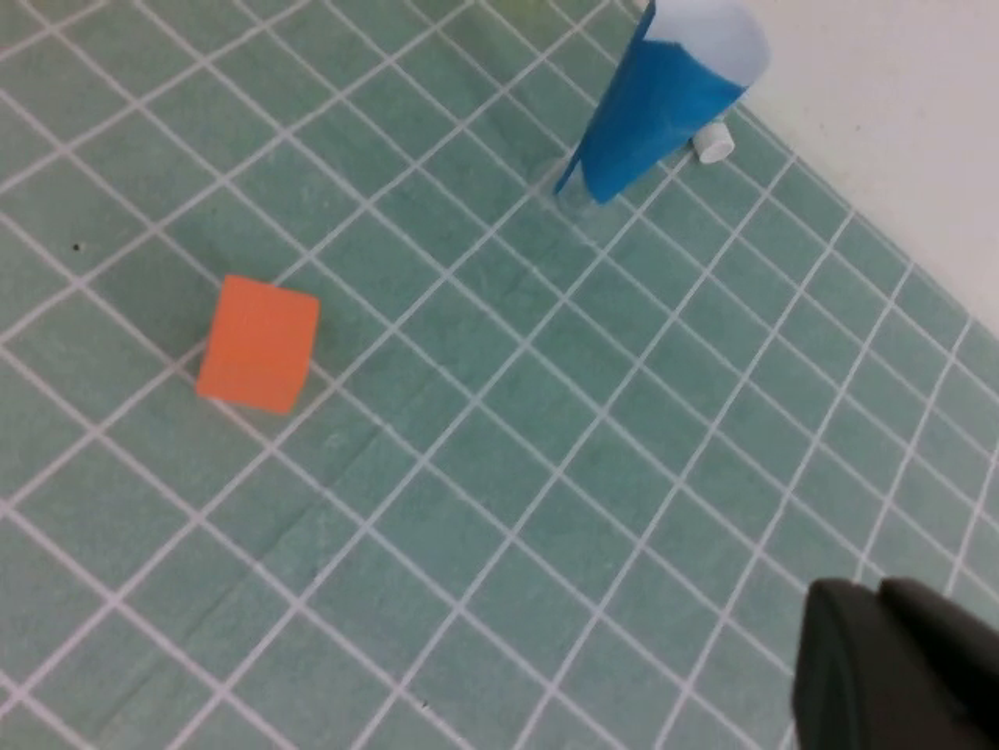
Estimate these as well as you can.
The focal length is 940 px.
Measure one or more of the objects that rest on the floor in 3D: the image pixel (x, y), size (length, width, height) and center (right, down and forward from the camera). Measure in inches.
orange block: [261, 335]; [1.5, 1.5, 1.4]; [-3.7, -0.4, 14.3] in

